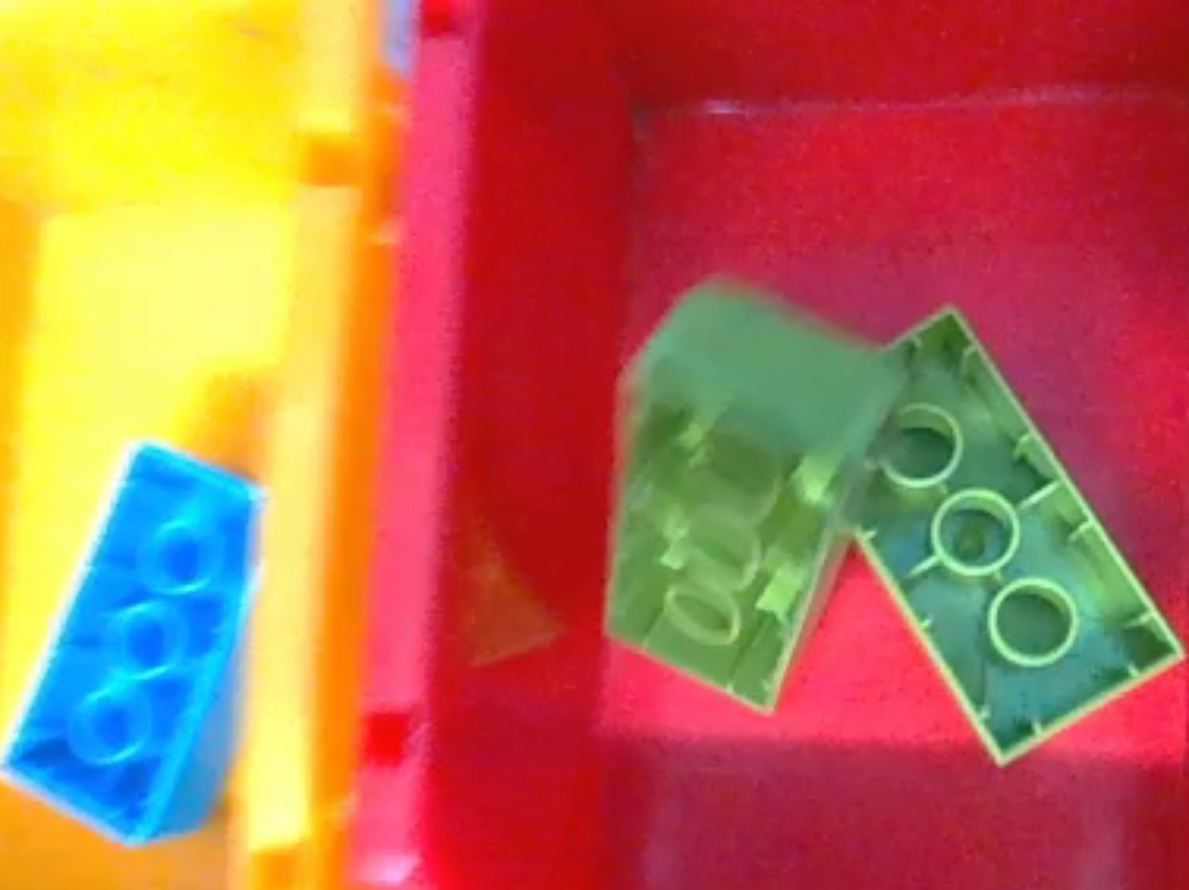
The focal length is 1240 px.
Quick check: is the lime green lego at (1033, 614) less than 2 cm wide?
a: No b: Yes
a
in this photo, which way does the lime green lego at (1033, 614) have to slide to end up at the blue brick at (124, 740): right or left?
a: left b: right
a
